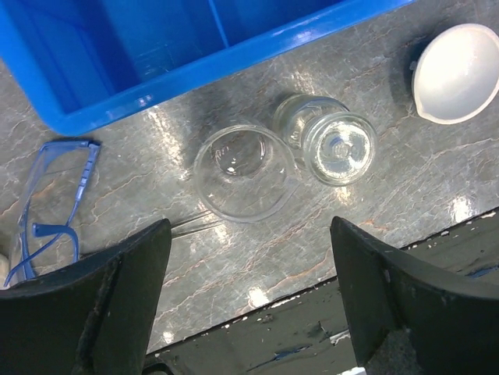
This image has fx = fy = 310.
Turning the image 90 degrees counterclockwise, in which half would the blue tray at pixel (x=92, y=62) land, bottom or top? bottom
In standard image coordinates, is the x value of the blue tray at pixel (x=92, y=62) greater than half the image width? no
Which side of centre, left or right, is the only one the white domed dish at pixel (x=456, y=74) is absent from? left
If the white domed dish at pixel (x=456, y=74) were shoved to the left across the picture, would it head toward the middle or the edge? the middle
